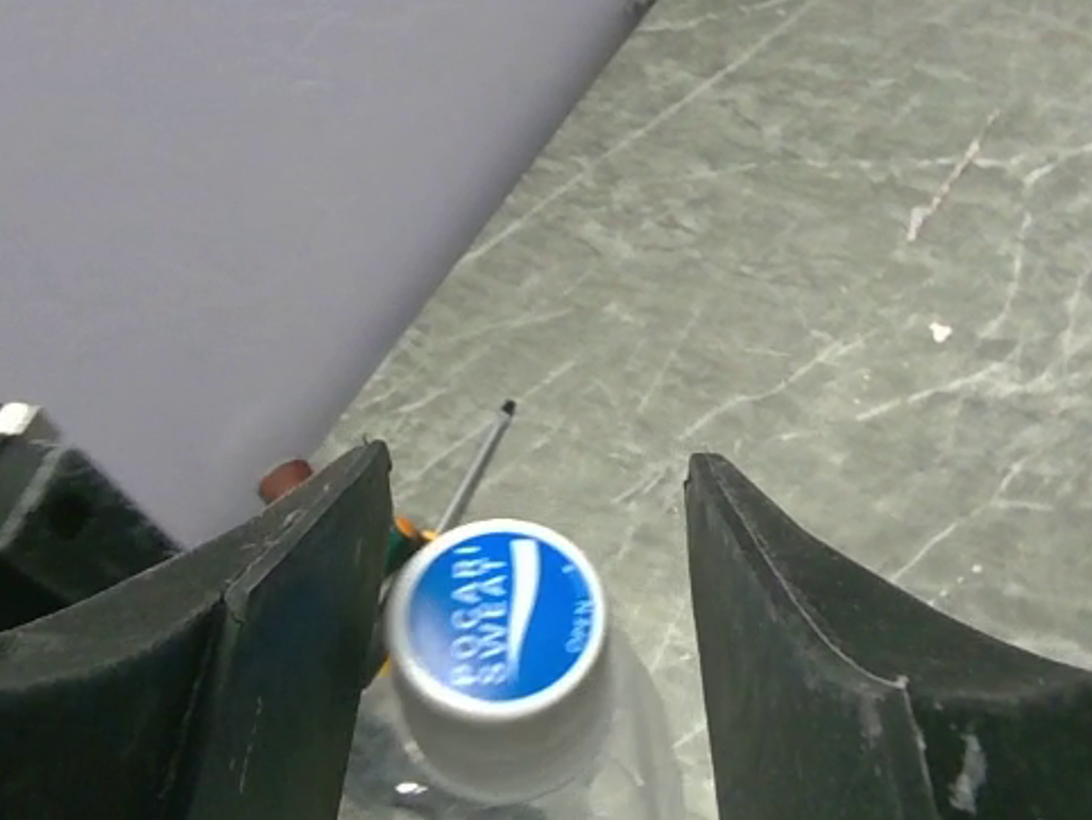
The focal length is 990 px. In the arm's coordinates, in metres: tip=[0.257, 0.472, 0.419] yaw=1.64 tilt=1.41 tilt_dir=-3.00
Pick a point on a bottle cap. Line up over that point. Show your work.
Bottle cap: pixel (495, 605)
Spot straight below the gripper: (898, 777)
Error right in the picture ≈ -0.002 m
Error up in the picture ≈ -0.022 m (as if seen from straight overhead; perspective puts the point's pixel above the landing spot)
Picture right, in the arm's axes = (cos(yaw), sin(yaw)) = (cos(1.64), sin(1.64)) = (-0.069, 0.998)
Picture up, in the arm's axes = (-sin(yaw), cos(yaw)) = (-0.998, -0.069)
Move = error right * picture right + error up * picture up = -0.002 * (-0.069, 0.998) + (-0.022) * (-0.998, -0.069) = (0.022, 0.000) m
Goal = tip + move = (0.257, 0.472) + (0.022, 0.000) = (0.279, 0.472) m
Length of the move = sqrt(0.022^2 + 0.000^2) = 0.022 m
Lined up to begin with (within 0.02 m)? 0.022 >= 0.02, so no
